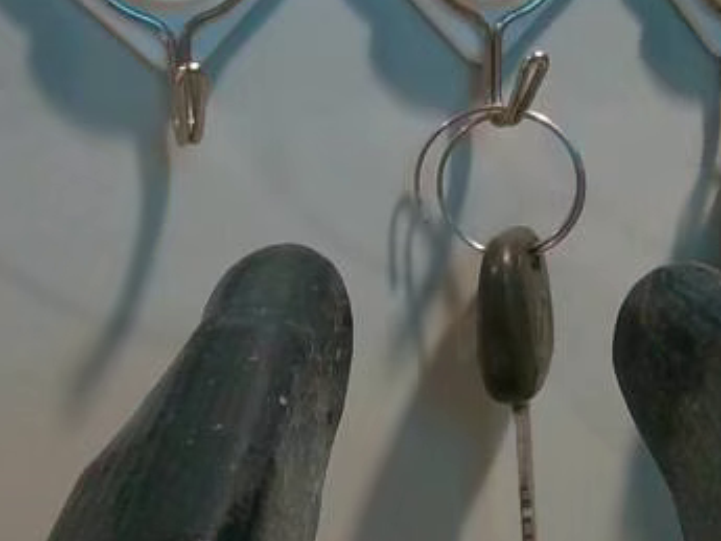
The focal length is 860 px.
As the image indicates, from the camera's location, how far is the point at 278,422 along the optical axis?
68 millimetres

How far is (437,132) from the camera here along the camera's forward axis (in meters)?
0.17

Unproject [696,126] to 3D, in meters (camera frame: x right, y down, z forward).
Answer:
(0.076, -0.033, 0.188)

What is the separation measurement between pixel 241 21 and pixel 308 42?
0.042ft

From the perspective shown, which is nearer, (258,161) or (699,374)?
(699,374)

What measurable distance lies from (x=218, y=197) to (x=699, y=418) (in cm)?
10.4

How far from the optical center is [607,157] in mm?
183

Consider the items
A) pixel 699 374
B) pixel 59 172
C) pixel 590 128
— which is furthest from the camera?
pixel 590 128

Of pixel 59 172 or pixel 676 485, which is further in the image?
pixel 59 172

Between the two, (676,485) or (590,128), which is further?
(590,128)

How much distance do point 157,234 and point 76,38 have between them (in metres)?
0.04

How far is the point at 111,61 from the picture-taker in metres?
0.15

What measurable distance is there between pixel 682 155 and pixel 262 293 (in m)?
0.14

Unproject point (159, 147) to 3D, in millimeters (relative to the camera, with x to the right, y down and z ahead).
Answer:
(-36, -22, 157)

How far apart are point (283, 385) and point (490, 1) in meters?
0.11

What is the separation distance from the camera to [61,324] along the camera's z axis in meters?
0.16

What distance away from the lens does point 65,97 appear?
0.495 feet

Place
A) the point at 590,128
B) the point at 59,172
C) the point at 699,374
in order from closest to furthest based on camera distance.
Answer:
the point at 699,374 → the point at 59,172 → the point at 590,128

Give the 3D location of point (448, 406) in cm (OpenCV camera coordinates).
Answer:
(1.9, 2.9, 18.4)

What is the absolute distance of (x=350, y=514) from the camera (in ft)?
0.61

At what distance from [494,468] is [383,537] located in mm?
28

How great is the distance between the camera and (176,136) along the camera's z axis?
0.16 metres

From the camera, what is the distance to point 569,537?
0.20 metres
